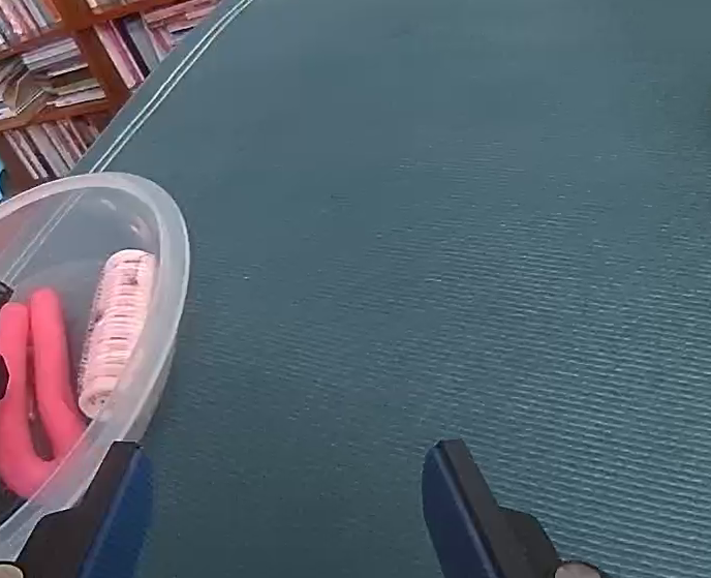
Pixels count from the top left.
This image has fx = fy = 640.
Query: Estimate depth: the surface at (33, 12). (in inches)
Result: ~59.7 in
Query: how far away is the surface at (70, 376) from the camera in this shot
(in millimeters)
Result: ~237 mm
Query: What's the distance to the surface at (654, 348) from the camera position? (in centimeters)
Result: ~17.5 cm
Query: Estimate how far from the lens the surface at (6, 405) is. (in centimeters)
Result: ~20.5 cm
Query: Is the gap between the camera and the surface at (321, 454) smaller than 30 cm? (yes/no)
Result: yes
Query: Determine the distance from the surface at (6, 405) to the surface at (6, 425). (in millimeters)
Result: ~12 mm
